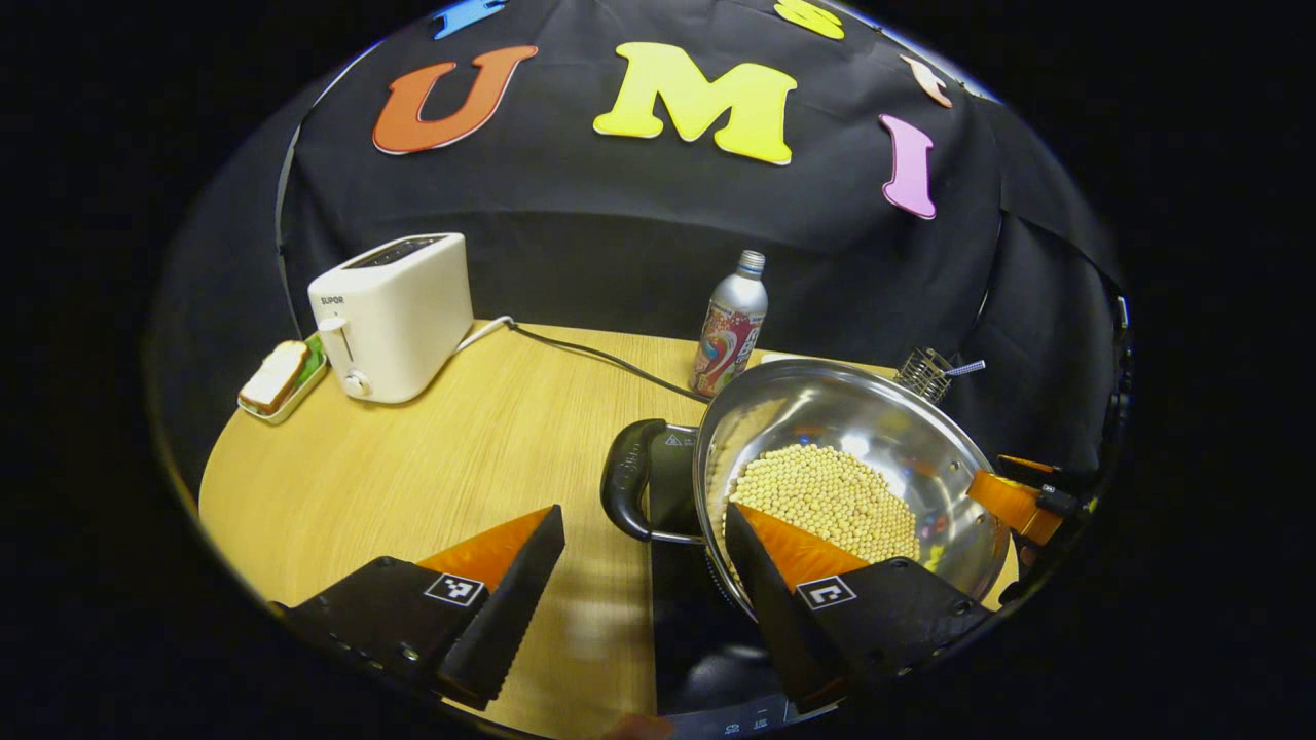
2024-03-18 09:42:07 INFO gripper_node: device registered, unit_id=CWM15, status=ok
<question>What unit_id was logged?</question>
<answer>The logged unit_id is CWM15.</answer>
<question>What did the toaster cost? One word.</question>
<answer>Unknown</answer>
<question>Which sits closer to the camera, the drink bottle seen at column 732, row 330 or the steel pot seen at column 854, row 403, in this frame?</question>
<answer>steel pot</answer>
<question>width of the drink bottle seen at column 732, row 330 in mm?</question>
<answer>59</answer>
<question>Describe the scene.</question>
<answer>A wooden table holds a toaster, a metal bottle, a sandwich in a small dish and a large metal pan of small, round, pale yellow beans. Black fabric hangs behind it with colourful letters attached. Two black and orange gripper fingers reach in from the bottom.</answer>
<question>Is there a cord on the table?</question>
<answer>Yes, a cord runs across the table.</answer>
